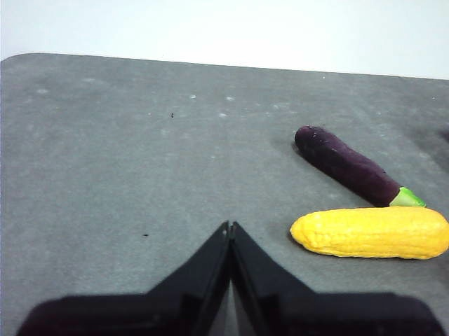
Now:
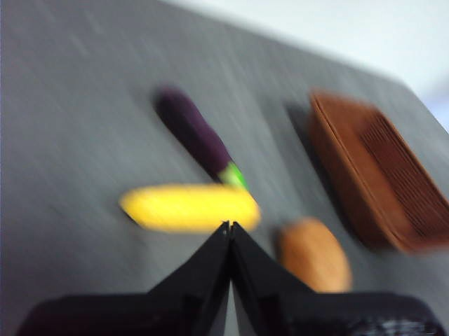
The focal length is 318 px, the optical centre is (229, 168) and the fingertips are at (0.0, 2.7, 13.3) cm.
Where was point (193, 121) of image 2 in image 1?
[339, 148]
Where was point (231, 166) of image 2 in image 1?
[401, 189]
